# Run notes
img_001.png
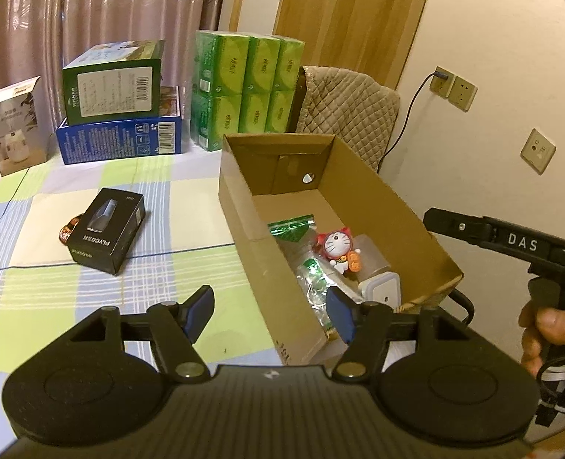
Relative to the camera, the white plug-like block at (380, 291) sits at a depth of 0.35 m.
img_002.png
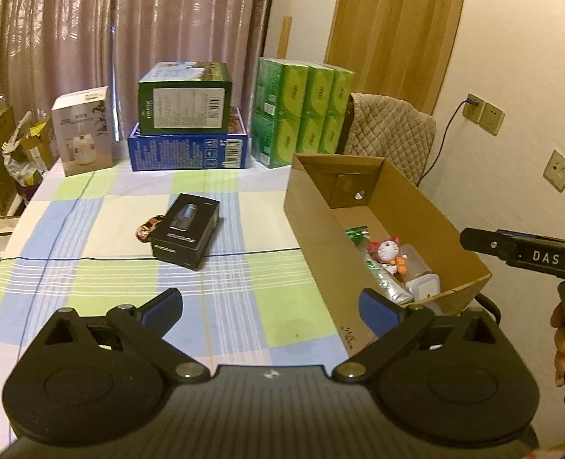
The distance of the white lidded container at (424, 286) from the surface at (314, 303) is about 0.18 m.
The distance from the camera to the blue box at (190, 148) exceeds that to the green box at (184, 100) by 0.08 m.
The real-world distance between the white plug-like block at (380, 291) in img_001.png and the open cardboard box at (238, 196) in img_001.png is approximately 0.23 m.
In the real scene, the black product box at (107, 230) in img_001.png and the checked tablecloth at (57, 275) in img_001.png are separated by 0.11 m, point to point.
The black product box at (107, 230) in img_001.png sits 0.32 m from the camera.
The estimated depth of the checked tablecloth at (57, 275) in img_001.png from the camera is 0.30 m.
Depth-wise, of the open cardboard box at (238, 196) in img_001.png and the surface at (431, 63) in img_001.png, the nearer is the open cardboard box at (238, 196) in img_001.png.
